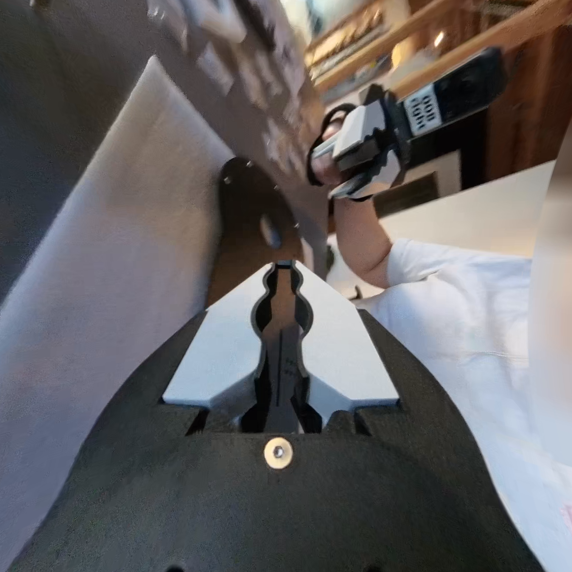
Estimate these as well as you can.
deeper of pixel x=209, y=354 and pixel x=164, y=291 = Pixel x=164, y=291.
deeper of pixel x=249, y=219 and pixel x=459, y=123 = Pixel x=459, y=123.
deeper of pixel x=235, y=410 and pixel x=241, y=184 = Pixel x=241, y=184.
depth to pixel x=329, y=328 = 0.087 m.
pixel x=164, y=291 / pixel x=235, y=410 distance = 0.097 m.
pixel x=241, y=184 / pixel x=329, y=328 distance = 0.195 m.
